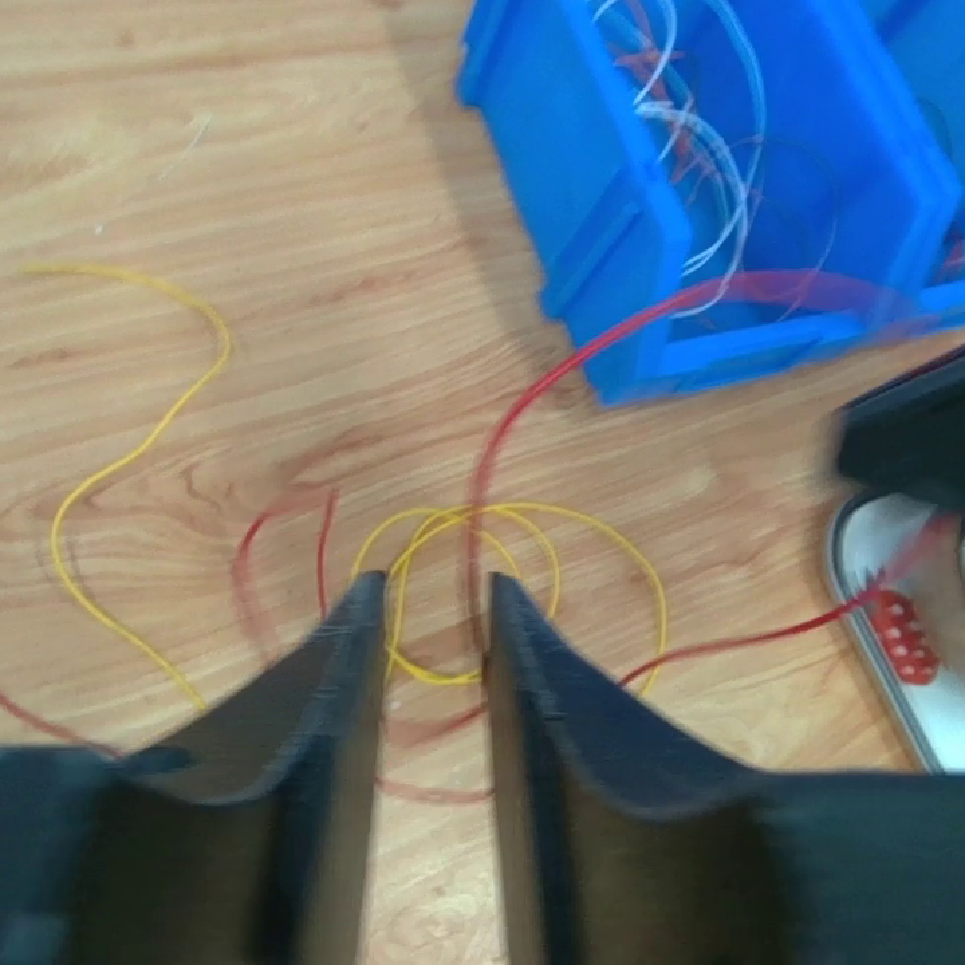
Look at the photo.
Is the blue plastic bin at (861, 178) at a distance of less than 200 mm from the tips of the gripper fingers? Answer yes or no. No.
